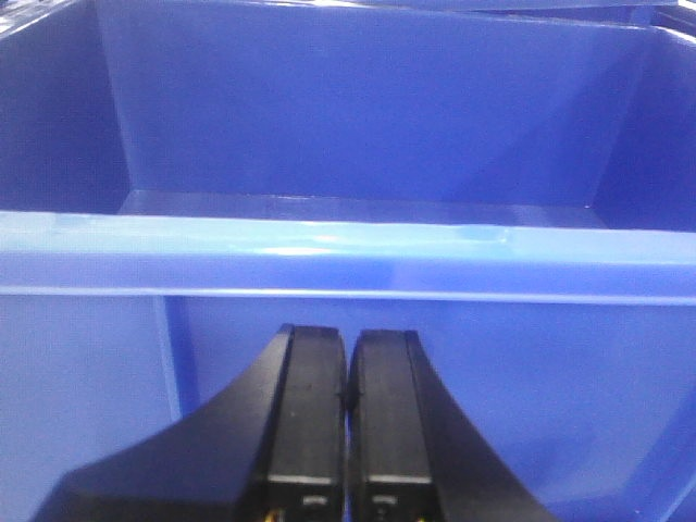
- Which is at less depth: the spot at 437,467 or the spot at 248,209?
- the spot at 437,467
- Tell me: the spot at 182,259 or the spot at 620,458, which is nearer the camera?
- the spot at 182,259
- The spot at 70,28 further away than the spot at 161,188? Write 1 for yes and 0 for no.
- 0
